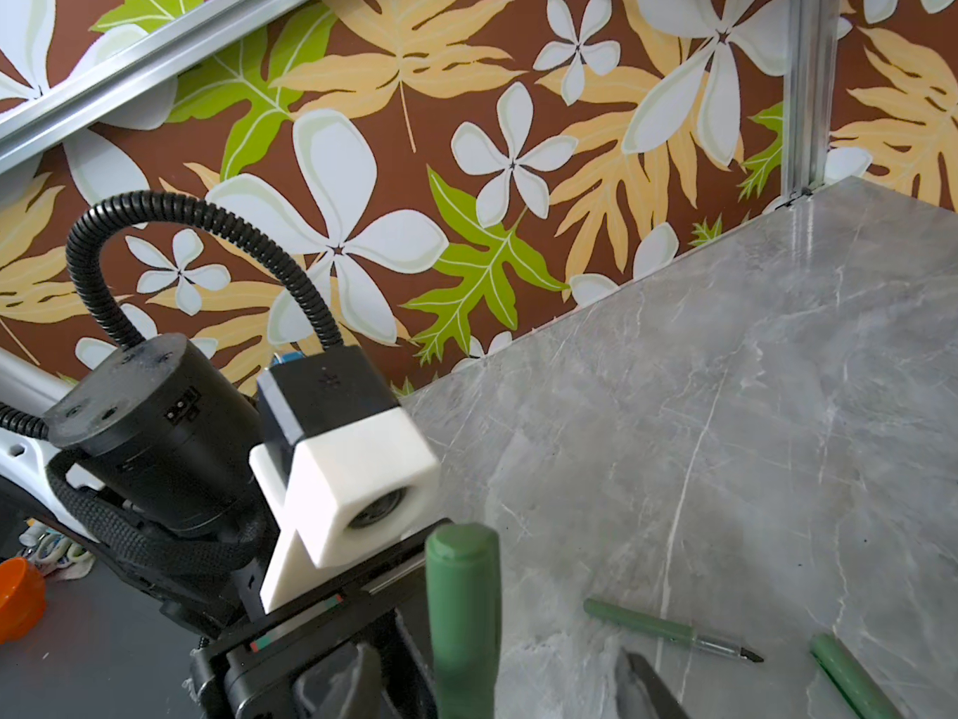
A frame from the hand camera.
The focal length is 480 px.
Question: Which of the green pen cap located at (463, 575) or the loose green cap located at (860, 684) could be slid right, as the camera sees it, without getting any closer to the other?
(A) the loose green cap (B) the green pen cap
Answer: A

Question: To get the green pen cap located at (463, 575) sharp after focusing on the loose green cap located at (860, 684), would the focus have to move closer in?
(A) no (B) yes
Answer: B

Question: The gripper is over the green pen cap located at (463, 575) and must go to the loose green cap located at (860, 684). Which way across the image should it move, right or left?
(A) left (B) right
Answer: B

Question: A robot ignoring depth compares the image sizes of the loose green cap located at (860, 684) and the green pen cap located at (463, 575). Would it overestimate or underestimate the true size of the green pen cap located at (463, 575) relative to the loose green cap located at (860, 684)?
(A) overestimate (B) underestimate
Answer: A

